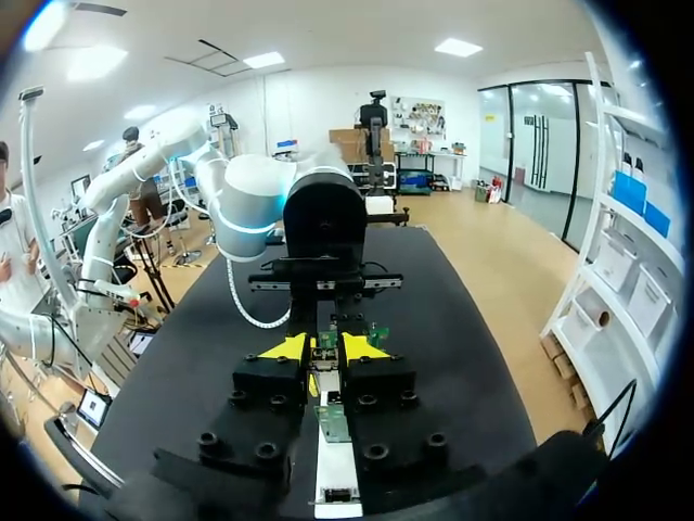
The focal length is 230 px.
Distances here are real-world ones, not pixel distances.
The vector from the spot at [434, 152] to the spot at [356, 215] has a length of 4.3 metres.
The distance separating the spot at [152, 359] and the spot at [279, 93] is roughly 4.4 metres.
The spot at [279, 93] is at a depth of 3.4 metres.
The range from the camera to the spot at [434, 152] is 3.6 metres.
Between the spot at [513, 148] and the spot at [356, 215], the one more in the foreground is the spot at [356, 215].
